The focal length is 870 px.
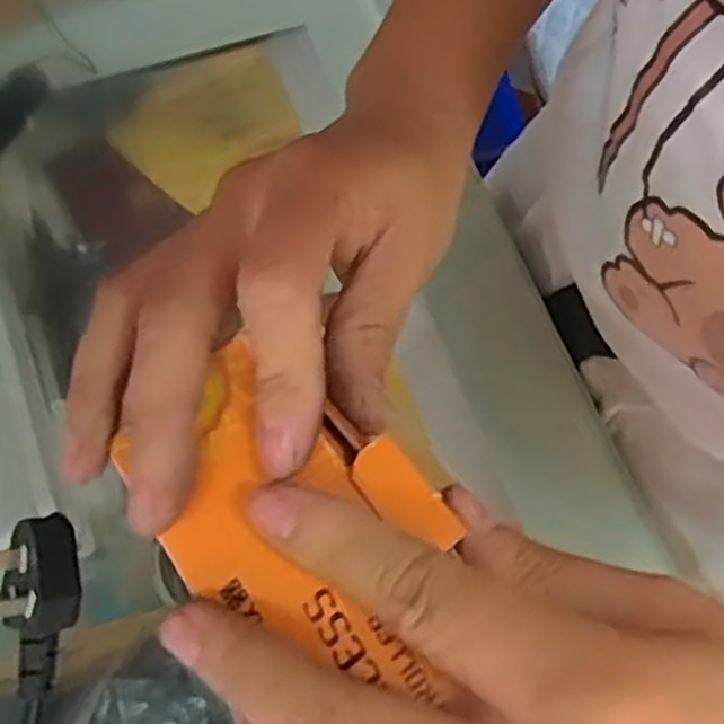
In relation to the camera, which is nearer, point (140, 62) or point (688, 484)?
point (688, 484)

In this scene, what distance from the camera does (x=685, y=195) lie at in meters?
0.218

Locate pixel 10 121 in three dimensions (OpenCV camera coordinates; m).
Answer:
(-0.157, -0.108, 0.386)

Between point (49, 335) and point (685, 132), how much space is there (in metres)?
0.544

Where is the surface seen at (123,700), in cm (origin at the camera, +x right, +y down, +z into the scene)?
(-13.5, 18.9, 54.5)

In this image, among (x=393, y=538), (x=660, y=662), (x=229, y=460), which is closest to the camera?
(x=660, y=662)

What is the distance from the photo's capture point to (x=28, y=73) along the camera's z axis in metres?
0.385

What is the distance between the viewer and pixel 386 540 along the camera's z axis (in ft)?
0.608

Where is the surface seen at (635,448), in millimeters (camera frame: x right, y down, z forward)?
(112, 34, 359)

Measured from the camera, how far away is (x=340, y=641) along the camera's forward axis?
7.54 inches

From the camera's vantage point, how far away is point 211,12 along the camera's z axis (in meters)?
0.434

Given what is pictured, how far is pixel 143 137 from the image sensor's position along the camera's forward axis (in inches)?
28.09

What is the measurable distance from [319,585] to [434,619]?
0.032 metres

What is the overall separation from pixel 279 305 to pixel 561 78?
23.3cm

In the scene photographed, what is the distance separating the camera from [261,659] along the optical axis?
0.184m

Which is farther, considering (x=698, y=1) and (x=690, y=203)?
(x=690, y=203)

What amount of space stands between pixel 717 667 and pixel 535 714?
0.035 m

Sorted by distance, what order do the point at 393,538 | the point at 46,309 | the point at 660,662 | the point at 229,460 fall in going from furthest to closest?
1. the point at 46,309
2. the point at 229,460
3. the point at 393,538
4. the point at 660,662

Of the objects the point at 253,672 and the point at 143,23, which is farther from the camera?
the point at 143,23

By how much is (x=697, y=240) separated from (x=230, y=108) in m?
0.581

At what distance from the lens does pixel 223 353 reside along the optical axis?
21.2 centimetres

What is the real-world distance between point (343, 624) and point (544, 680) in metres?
0.047

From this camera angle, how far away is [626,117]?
0.750 ft
